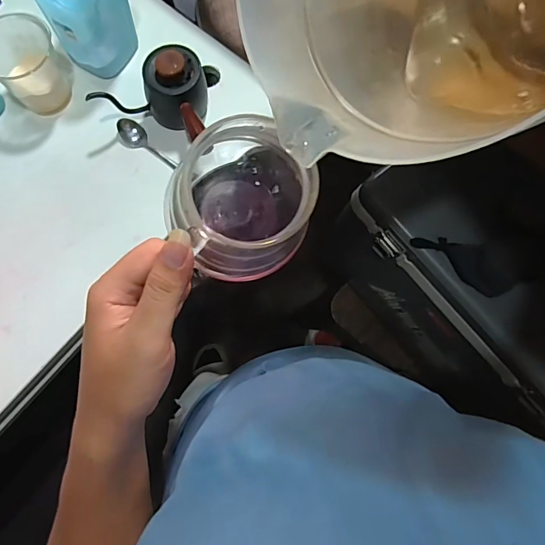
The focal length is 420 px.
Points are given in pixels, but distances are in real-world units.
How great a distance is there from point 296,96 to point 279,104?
0.014 metres

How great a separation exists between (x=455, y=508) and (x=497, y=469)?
0.039 m

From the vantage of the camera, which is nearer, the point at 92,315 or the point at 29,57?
the point at 92,315

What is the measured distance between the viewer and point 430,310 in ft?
2.452

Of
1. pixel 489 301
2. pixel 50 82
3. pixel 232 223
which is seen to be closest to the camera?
pixel 232 223

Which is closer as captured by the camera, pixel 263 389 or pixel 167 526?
pixel 167 526

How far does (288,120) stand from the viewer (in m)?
0.204

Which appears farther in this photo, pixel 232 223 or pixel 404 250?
pixel 404 250

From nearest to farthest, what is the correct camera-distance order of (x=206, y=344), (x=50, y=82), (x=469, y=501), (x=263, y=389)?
(x=469, y=501) < (x=263, y=389) < (x=50, y=82) < (x=206, y=344)

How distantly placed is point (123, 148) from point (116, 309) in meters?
0.376

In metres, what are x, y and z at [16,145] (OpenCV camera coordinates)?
(-0.356, -0.177, 0.527)

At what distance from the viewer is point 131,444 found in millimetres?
261

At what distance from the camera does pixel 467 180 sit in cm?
63.5

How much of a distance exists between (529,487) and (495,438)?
52mm

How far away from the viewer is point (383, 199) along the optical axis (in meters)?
0.666

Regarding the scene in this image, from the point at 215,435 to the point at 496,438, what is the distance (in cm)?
19.1

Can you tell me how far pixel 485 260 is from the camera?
2.130 feet

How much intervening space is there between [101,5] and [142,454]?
514mm

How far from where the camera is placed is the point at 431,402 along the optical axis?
1.116 feet

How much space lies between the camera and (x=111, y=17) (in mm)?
495

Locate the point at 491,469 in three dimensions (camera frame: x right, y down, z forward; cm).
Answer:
(10.8, 9.8, 24.1)

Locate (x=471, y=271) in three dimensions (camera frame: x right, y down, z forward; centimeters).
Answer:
(28.1, -0.6, 65.4)

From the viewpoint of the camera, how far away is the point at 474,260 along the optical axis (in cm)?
65.0
